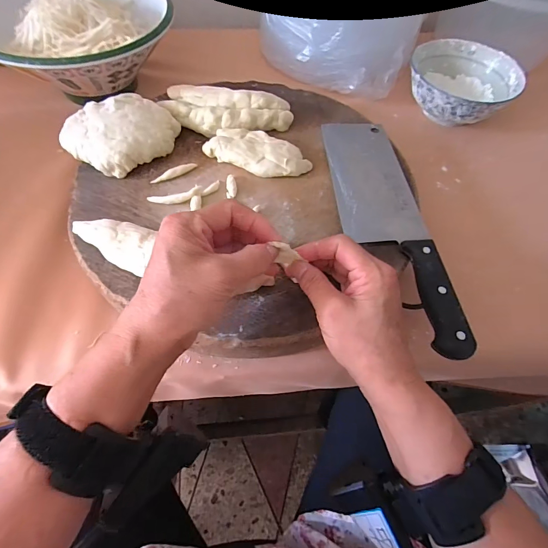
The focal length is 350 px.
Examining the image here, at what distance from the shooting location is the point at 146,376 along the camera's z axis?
0.207m

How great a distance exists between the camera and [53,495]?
0.594 feet

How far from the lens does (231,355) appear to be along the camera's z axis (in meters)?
0.296

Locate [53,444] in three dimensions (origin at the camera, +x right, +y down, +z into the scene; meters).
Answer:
(-0.116, 0.090, 0.183)

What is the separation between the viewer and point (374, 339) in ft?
0.743

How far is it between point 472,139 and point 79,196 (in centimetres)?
49.9

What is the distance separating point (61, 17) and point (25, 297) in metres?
0.327

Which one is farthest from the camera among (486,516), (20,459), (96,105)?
(96,105)

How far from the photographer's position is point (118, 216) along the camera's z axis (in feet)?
1.109

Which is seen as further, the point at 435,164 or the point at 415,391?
the point at 435,164

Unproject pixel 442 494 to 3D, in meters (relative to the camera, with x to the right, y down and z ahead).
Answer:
(0.105, 0.138, 0.216)

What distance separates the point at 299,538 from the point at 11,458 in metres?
0.297

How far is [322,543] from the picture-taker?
328 mm

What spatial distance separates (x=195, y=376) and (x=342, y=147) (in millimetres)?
292

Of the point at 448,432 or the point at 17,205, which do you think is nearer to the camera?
the point at 448,432

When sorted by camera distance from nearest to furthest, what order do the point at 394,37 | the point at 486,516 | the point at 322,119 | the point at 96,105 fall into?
the point at 486,516, the point at 96,105, the point at 322,119, the point at 394,37

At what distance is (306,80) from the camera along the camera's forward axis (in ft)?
1.678

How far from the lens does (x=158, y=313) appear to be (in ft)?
0.656

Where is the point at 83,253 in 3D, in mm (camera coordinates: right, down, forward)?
(-173, -19, 313)

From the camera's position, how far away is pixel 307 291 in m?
0.257

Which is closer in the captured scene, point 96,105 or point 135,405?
point 135,405

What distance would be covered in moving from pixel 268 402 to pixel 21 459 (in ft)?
2.695

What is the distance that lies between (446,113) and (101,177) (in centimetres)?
43.4
